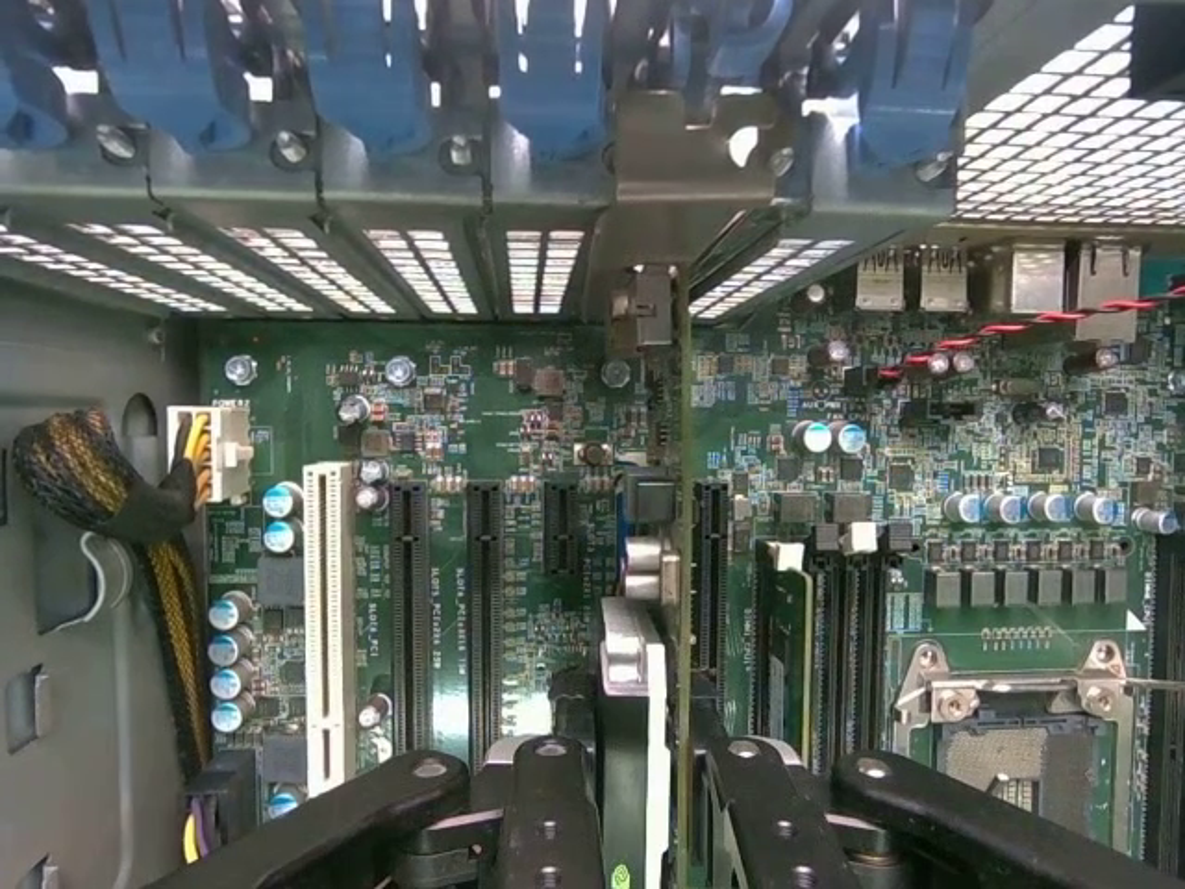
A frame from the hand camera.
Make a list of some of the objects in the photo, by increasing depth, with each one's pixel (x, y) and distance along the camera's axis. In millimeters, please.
- black braided power cable: [73, 463]; 126 mm
- green computer motherboard: [489, 558]; 199 mm

